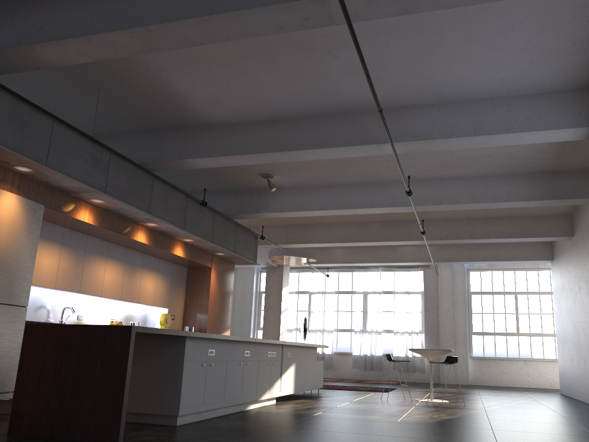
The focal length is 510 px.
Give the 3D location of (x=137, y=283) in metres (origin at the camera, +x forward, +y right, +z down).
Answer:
(8.96, -3.15, 0.90)

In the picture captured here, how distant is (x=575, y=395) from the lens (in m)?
11.5

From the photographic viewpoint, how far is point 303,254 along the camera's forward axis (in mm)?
10229

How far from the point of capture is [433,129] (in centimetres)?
648

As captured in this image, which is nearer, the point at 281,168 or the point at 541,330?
the point at 281,168

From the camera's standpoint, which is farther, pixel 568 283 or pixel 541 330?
pixel 541 330

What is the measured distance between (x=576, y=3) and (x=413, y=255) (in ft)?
34.8

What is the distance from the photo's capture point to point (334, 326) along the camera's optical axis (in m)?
17.9

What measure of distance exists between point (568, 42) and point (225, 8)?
3486 millimetres

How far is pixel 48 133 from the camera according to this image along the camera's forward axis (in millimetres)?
5784

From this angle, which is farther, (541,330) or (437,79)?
(541,330)

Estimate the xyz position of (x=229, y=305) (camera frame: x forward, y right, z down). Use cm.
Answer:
(1120, -190, 162)

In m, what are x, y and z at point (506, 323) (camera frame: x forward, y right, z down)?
(16.57, 6.19, 2.96)

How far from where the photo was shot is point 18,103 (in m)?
5.40

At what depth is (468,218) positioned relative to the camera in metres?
11.8

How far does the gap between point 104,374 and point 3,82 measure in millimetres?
4294

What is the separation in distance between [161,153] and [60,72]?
5.91 feet

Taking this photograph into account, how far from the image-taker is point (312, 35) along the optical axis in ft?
17.2

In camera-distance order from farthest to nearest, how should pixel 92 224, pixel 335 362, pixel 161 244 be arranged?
pixel 335 362 > pixel 161 244 > pixel 92 224

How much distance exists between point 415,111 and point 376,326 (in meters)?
11.8

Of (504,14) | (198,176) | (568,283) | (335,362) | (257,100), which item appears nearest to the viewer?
(504,14)

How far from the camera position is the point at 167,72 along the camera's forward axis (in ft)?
19.9

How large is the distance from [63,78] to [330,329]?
1314 centimetres
